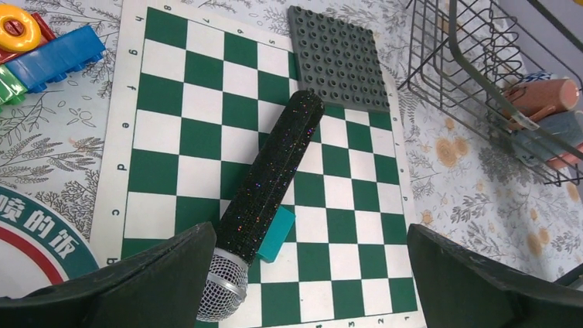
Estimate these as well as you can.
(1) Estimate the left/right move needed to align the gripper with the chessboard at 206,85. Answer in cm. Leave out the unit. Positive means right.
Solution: -10.2
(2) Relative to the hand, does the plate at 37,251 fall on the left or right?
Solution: left
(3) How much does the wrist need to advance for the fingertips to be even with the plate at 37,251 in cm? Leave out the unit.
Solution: 1.7
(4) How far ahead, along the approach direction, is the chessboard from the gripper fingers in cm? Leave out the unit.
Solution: 20.3
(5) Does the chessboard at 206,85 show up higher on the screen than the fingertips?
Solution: yes
